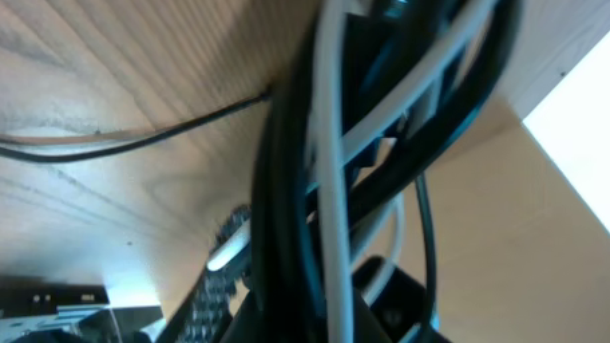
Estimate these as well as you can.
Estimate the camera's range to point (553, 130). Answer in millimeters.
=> About 825 mm from the camera.
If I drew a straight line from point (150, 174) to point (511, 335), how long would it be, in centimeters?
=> It's about 74.9 cm.
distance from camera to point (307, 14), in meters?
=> Depth: 0.232 m.
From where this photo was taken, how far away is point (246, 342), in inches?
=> Estimated at 2.6 in.
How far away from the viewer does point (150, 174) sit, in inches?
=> Around 12.8 in.
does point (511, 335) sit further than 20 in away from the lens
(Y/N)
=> Y
